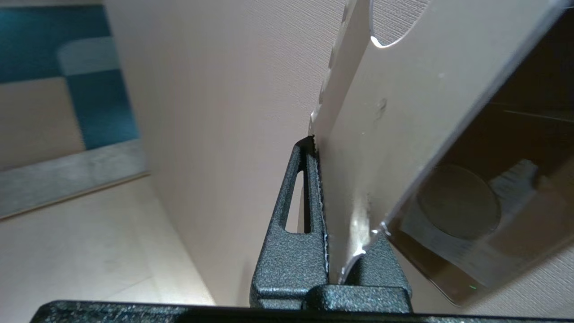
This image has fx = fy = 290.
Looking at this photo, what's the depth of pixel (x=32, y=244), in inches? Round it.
Approx. 38 in
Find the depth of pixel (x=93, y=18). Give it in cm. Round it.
Approx. 212 cm
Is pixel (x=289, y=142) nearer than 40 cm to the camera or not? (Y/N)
Y
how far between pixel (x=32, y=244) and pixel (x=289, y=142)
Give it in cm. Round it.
Approx. 117 cm
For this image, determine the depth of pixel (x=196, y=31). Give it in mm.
Approx. 310 mm
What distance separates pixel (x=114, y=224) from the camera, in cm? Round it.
Approx. 105 cm
